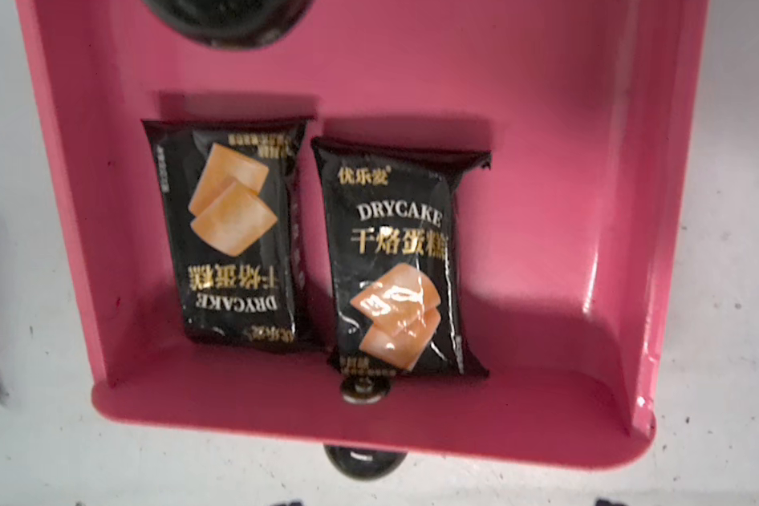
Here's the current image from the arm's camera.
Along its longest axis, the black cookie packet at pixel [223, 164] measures 2.7 inches.
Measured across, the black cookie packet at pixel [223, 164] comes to 1.7 inches.
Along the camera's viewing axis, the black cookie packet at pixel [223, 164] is 6.7 inches out.
